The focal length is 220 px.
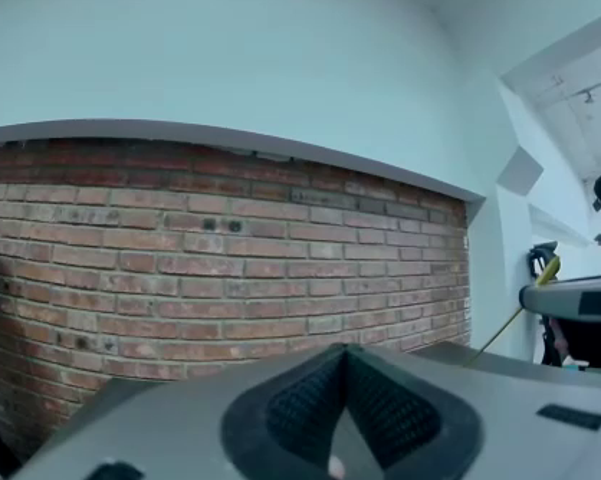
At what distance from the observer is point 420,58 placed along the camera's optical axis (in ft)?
2.65

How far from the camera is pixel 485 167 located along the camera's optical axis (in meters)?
0.78

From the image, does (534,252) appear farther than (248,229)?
Yes

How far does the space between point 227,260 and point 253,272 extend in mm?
79

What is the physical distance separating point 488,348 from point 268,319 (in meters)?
1.01

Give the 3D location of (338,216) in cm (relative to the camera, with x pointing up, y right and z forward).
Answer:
(8.0, 12.6, 71.6)

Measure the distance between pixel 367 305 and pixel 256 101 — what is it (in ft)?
2.36

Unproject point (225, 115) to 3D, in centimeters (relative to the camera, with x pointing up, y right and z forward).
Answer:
(31.8, -20.5, 52.0)

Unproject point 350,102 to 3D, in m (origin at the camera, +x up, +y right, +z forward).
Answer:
(0.457, 0.148, 0.631)

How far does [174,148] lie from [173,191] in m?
0.14

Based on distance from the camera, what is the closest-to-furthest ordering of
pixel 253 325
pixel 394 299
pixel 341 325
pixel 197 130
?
pixel 197 130
pixel 253 325
pixel 341 325
pixel 394 299

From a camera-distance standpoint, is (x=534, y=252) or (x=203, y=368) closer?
(x=203, y=368)

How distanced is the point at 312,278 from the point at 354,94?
634 mm

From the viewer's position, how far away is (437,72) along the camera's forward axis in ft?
2.73

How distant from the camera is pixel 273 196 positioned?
26.33 inches

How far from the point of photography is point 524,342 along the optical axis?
0.67 metres

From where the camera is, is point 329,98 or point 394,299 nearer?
point 329,98

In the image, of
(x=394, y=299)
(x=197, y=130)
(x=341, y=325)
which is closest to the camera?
(x=197, y=130)

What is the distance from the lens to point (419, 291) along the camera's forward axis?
2.501 ft

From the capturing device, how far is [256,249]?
0.64 m

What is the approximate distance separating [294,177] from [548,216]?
6.714ft

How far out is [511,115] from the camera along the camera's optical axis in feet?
2.10

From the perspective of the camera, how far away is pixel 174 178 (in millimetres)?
599
